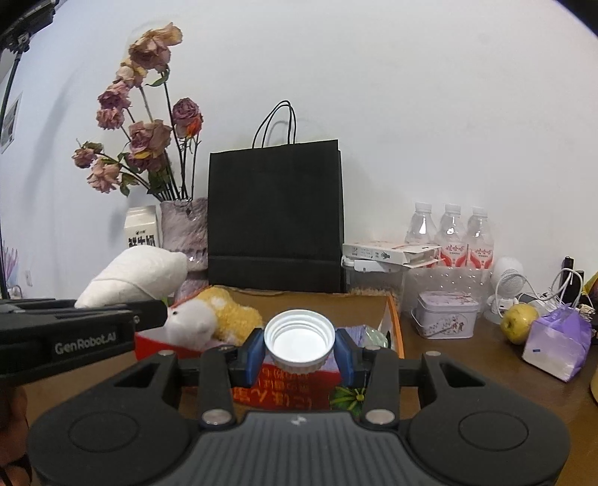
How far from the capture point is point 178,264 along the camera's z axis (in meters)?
0.194

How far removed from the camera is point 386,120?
19.24 inches

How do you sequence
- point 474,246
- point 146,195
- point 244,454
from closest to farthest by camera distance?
point 244,454
point 474,246
point 146,195

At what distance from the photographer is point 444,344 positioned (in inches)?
15.92

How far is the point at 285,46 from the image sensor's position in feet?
1.603

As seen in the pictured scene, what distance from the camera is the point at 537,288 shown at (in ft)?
1.548

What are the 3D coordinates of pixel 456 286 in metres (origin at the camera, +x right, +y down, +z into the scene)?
(0.305, 0.033, 0.479)

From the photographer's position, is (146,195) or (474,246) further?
(146,195)

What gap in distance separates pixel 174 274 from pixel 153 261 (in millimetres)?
20

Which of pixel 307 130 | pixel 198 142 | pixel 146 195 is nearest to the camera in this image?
pixel 307 130

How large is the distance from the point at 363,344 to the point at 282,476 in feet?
0.967

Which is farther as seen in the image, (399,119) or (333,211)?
(399,119)

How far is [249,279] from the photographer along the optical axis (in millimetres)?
506

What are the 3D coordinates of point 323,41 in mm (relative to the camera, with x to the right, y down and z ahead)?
(52, -515, 467)

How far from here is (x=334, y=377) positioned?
0.790 ft

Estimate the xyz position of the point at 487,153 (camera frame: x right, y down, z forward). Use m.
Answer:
(0.395, -0.245, 0.447)

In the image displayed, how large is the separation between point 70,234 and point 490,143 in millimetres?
1323

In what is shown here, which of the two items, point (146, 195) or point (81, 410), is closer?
point (81, 410)

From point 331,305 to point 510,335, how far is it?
0.321m

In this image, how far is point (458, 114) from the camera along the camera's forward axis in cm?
44.4

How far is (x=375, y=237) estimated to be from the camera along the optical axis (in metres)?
0.552

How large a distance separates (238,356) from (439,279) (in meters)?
0.482

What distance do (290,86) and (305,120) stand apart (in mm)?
93
